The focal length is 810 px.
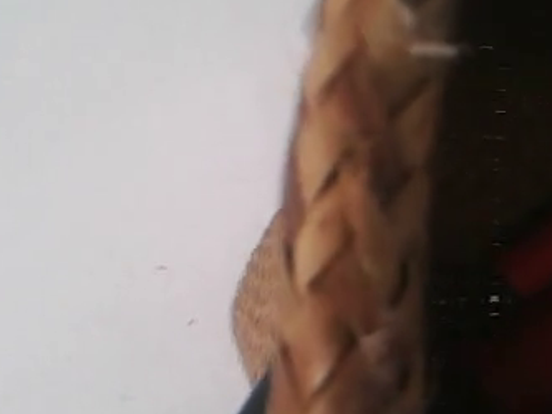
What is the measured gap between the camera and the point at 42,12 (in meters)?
0.616

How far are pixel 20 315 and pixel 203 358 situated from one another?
0.123m

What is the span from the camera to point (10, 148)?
57.3 centimetres

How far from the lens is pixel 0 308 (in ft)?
1.713

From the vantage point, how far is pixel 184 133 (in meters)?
0.545

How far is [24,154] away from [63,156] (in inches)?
1.15

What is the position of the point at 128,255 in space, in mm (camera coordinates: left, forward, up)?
(92, 519, -31)

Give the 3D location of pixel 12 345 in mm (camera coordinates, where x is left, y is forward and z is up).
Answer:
(159, 510, -84)

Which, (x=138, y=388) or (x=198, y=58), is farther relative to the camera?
(x=198, y=58)

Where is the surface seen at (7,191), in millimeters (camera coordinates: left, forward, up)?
(178, 558, 11)

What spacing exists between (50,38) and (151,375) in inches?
10.50

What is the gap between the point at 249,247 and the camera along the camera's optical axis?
19.65 inches

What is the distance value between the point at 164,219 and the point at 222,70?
0.112m

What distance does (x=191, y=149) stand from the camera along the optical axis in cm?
53.8

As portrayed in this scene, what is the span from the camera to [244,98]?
0.545 meters

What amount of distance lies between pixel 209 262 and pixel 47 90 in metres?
0.187

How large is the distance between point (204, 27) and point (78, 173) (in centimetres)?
13.3

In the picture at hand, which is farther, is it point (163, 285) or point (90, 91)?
point (90, 91)

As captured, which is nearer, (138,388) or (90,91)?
(138,388)

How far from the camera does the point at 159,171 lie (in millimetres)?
538

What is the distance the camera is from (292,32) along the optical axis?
1.815 ft
